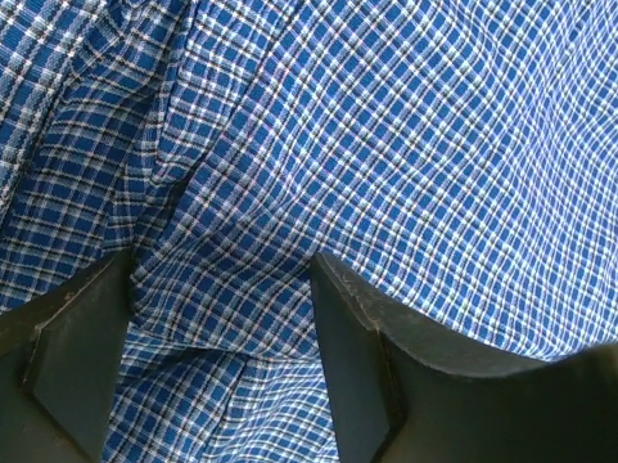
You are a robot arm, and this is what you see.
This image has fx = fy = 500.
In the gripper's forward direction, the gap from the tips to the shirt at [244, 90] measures 1.2 in.
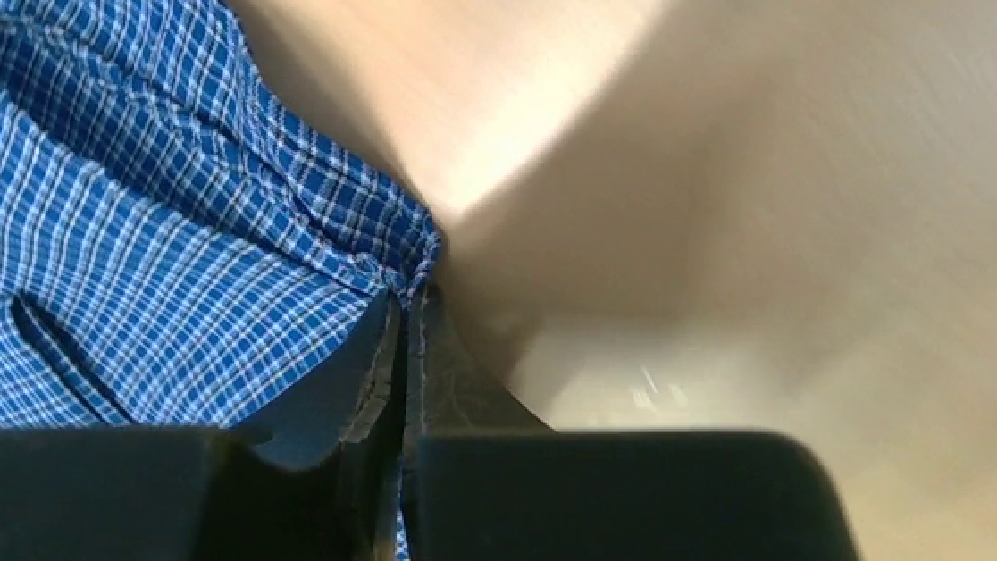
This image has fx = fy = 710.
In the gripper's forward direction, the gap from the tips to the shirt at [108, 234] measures 1.0 in.
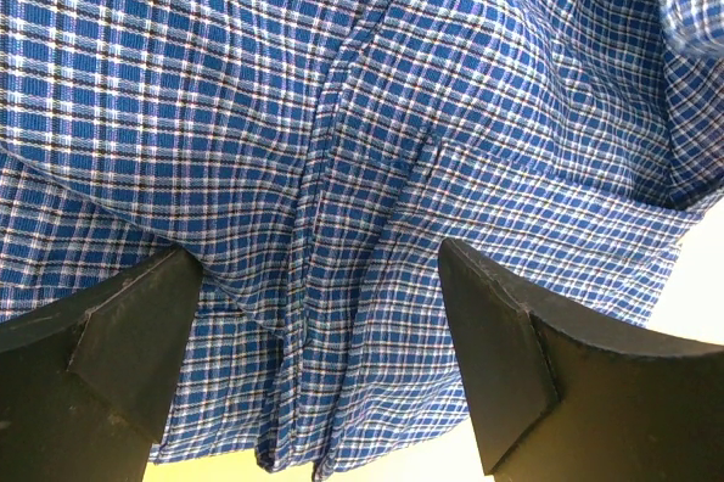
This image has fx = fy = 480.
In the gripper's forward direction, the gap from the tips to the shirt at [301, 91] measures 1.0 in.
